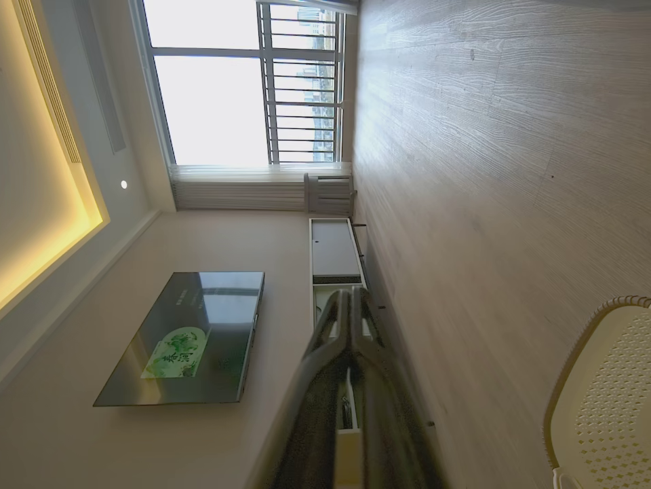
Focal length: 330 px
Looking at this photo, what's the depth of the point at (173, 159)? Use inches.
169.9 inches
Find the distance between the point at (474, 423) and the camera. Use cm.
103.4 centimetres
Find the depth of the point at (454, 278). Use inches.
44.9 inches
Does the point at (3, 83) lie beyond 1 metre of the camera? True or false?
True
